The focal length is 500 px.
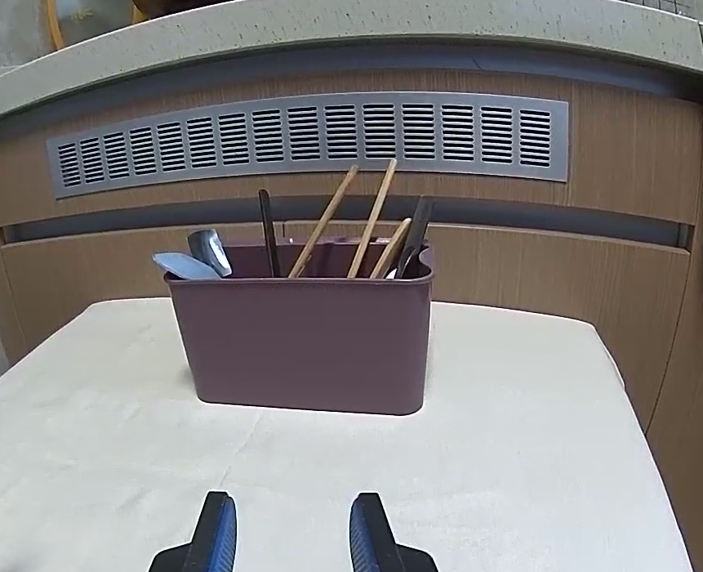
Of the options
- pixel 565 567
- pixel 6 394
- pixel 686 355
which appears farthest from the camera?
pixel 686 355

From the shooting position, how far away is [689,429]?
0.508 m

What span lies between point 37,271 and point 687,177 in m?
0.806

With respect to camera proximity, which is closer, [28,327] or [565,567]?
[565,567]

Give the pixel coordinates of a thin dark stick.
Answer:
(267, 230)

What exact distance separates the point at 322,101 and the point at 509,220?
8.59 inches

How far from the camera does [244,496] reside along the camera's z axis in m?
0.277

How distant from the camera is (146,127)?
0.513 metres

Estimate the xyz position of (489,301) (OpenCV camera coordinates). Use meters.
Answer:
(0.144, 0.012, 0.515)

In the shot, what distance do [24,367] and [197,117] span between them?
32.2 cm

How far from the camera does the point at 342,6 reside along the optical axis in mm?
417

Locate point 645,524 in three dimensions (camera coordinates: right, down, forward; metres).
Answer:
(0.181, 0.130, 0.239)

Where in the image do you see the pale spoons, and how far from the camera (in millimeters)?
[182, 266], 338 millimeters

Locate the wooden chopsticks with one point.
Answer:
(374, 219)

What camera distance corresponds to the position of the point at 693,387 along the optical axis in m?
0.491

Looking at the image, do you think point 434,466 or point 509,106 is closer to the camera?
point 434,466

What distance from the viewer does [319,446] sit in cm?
32.3

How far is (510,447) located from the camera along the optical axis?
31.5 centimetres

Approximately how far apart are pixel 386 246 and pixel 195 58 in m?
0.288

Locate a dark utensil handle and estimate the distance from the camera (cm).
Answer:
[416,237], 37.4 cm

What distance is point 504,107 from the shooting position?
44.7 cm
